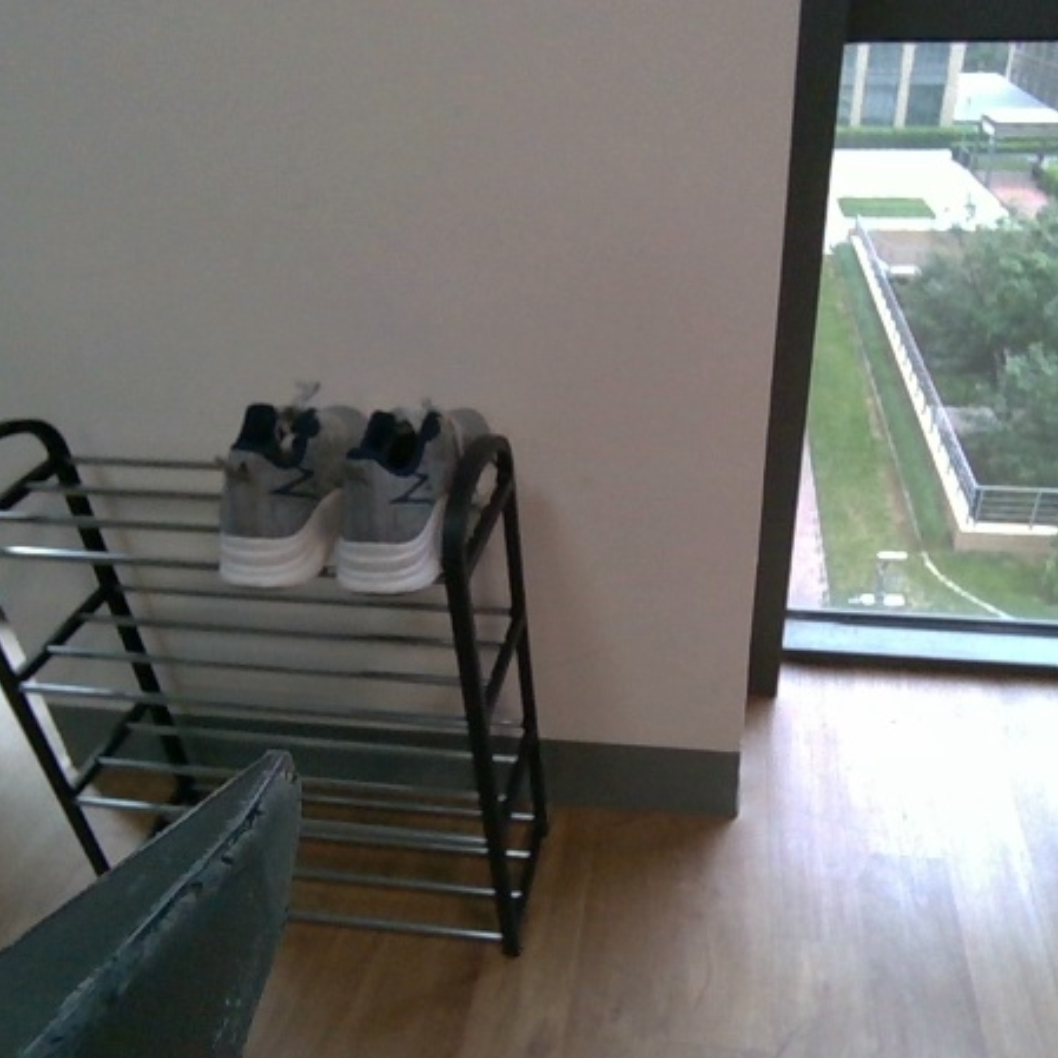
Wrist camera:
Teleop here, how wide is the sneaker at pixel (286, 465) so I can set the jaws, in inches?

Roughly 3.5 in

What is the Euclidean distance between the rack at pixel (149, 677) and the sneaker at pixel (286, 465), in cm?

Roughly 36.4 cm

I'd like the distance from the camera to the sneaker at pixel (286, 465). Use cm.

Roughly 71.7 cm

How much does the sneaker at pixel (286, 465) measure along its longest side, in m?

Roughly 0.143 m

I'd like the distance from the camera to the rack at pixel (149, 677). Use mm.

Roughly 942 mm

